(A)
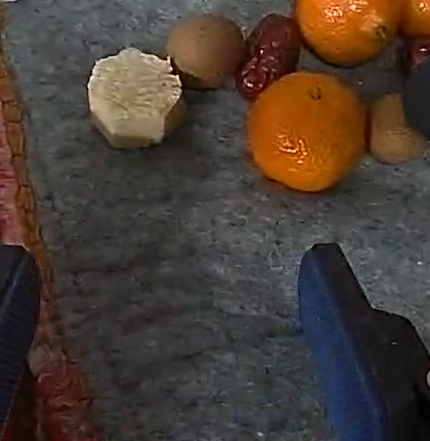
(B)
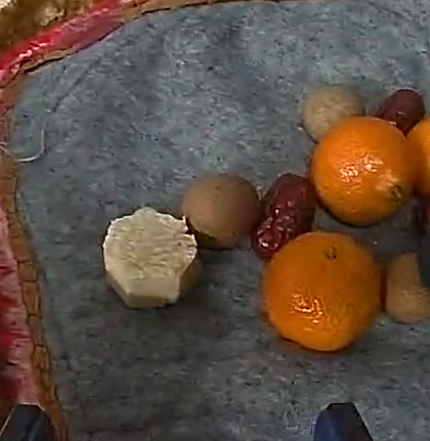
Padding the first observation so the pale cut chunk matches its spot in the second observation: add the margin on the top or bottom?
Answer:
top
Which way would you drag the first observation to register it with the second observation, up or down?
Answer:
down
